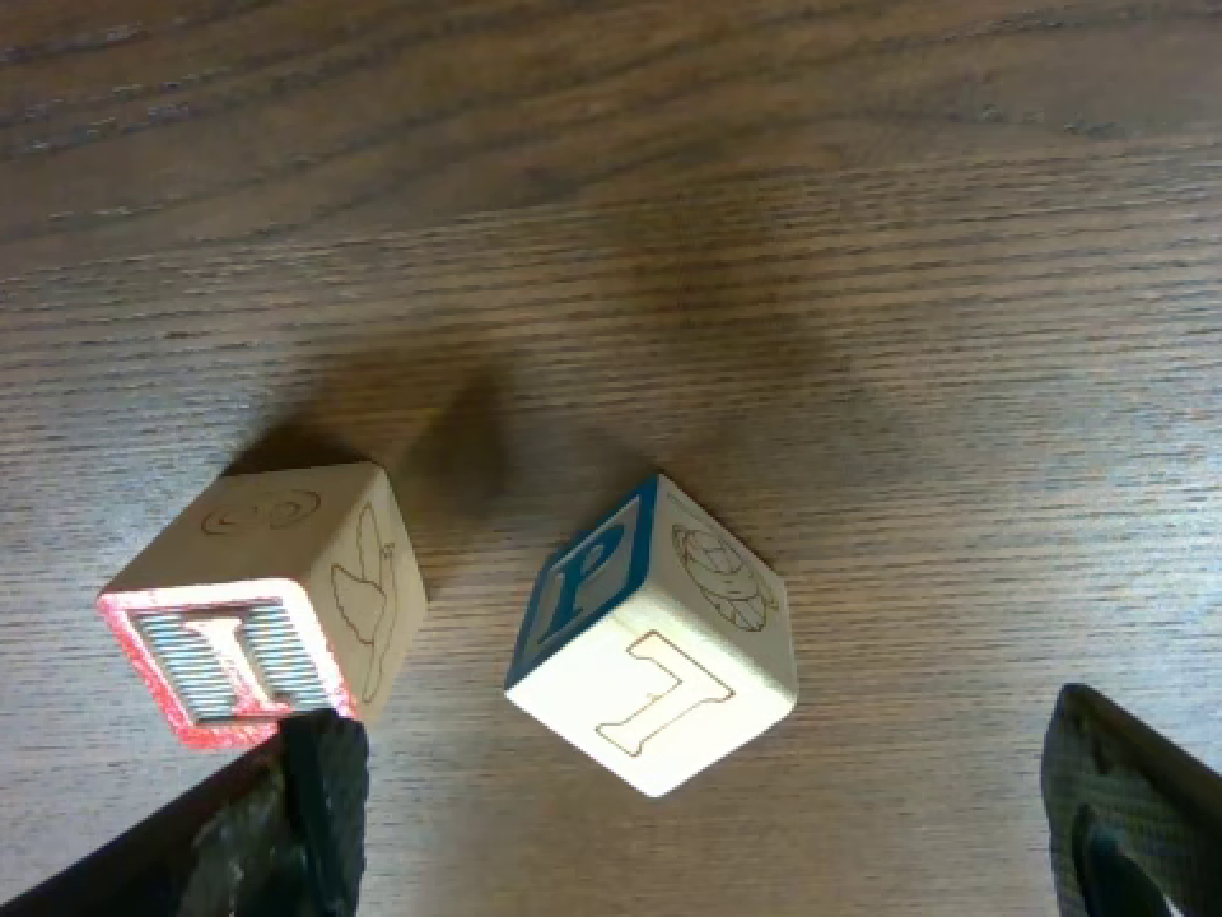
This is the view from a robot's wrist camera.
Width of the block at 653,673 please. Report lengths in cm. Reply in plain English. Close to 4.2 cm.
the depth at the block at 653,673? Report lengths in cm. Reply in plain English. Roughly 11.2 cm.
